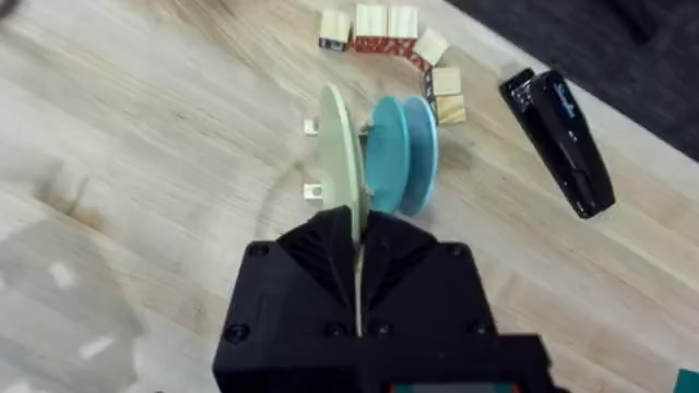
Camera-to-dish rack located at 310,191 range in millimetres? about 431 mm
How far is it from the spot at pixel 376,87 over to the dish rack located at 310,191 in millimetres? about 135 mm
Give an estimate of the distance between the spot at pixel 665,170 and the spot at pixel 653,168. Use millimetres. about 16 mm
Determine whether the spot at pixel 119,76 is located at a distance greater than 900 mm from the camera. no
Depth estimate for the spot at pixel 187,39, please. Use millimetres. about 420 mm
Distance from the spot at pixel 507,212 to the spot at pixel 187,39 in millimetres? about 397 mm
